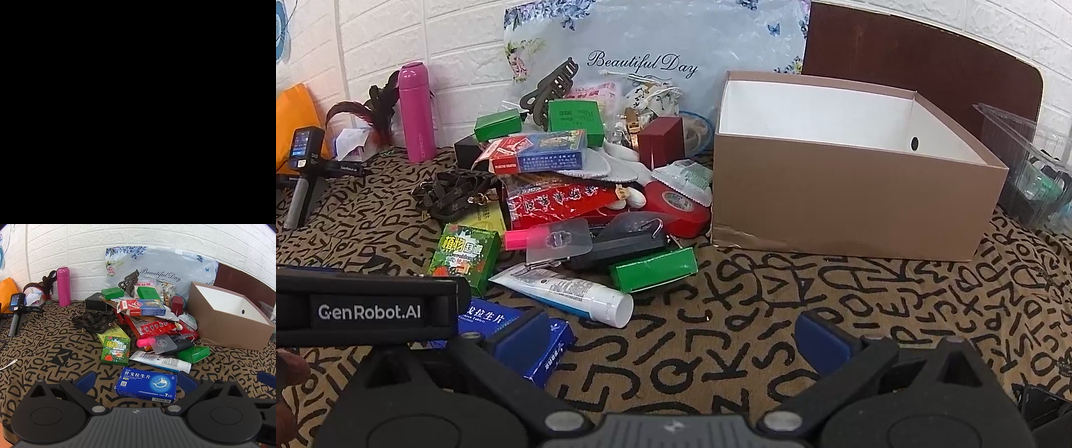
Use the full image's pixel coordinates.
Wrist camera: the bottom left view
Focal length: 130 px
point-to-point distance the matte pink bottle at (63, 286)–the white tube at (162, 360): 0.525 m.
point-to-point distance the brown tablecloth at (51, 348)–the blue tablet box at (147, 383): 0.272 m.
point-to-point distance the glossy green carton at (115, 349)–the open cardboard box at (229, 320): 0.296 m.
object width the white tube at (162, 360): 0.026 m.
the open cardboard box at (229, 320) depth (from camera): 0.265 m.
